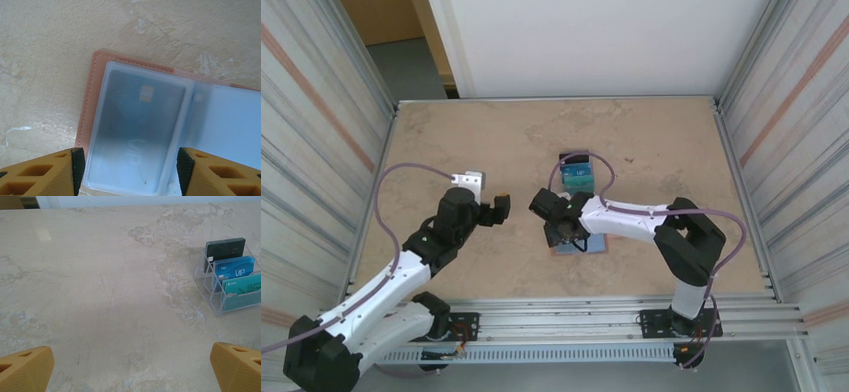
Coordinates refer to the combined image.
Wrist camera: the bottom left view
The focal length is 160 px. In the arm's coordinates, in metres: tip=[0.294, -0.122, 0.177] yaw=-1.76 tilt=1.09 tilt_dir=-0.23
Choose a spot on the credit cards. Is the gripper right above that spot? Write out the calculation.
Credit cards: pixel (236, 268)
Going straight down, the gripper lands at: (120, 384)
Error right in the image ~ 0.211 m
Error up in the image ~ 0.188 m
Image right, in the arm's axes = (cos(yaw), sin(yaw)) = (cos(-1.76), sin(-1.76)) = (-0.188, -0.982)
Image up, in the arm's axes = (-sin(yaw), cos(yaw)) = (0.982, -0.188)
Move = error right * image right + error up * image up = 0.211 * (-0.188, -0.982) + 0.188 * (0.982, -0.188) = (0.145, -0.243) m
Goal = tip + move = (0.294, -0.122) + (0.145, -0.243) = (0.439, -0.365) m
Distance to move = sqrt(0.145**2 + (-0.243)**2) = 0.283 m
Lined up (within 0.02 m)? 0.283 >= 0.02, so no
